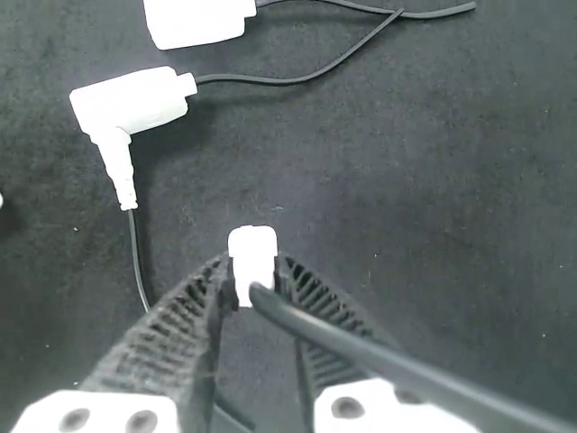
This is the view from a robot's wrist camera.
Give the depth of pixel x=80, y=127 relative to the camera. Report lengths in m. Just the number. 0.209
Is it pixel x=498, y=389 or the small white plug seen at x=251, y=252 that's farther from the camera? pixel x=498, y=389
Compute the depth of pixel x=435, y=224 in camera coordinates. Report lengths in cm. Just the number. 22.0
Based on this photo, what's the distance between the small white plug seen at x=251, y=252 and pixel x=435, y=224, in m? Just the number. 0.131
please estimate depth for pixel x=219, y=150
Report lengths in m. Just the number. 0.214
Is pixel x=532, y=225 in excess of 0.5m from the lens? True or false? False
